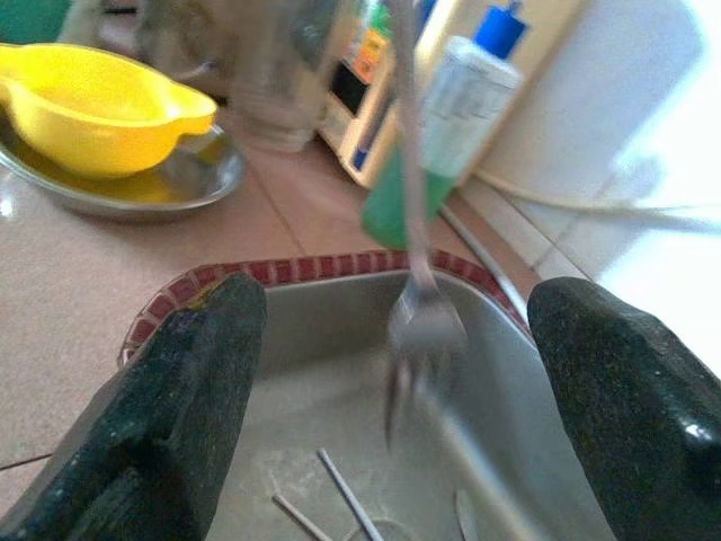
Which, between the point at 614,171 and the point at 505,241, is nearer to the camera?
the point at 614,171

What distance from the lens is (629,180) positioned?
41.6cm

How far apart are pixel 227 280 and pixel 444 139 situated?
0.283m

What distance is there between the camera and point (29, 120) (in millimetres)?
261

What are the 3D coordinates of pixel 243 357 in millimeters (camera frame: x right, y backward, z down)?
(-22, -86, 18)

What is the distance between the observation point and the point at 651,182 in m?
0.402

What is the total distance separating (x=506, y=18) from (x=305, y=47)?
17.8cm

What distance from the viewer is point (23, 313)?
22.1 centimetres

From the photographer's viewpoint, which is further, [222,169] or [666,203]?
[666,203]

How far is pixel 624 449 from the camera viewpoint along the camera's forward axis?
0.069 metres

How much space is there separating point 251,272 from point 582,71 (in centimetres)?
37.4

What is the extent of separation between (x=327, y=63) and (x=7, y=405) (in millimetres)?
350

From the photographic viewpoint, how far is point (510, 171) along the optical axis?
0.503 m

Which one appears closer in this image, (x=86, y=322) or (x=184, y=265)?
(x=86, y=322)

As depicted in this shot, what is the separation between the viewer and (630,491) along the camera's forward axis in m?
0.068

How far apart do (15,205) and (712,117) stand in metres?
0.510

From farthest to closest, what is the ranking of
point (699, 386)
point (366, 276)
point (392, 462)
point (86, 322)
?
point (392, 462)
point (366, 276)
point (86, 322)
point (699, 386)

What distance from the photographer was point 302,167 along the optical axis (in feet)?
1.453

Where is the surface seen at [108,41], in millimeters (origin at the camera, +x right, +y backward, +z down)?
(-254, -451, -226)

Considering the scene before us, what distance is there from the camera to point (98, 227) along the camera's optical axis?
0.279m

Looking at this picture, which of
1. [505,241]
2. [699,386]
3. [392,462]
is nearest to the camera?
[699,386]

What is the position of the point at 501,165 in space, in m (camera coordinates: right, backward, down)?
(0.159, -0.510, -0.114)

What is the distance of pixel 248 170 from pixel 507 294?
0.872 feet
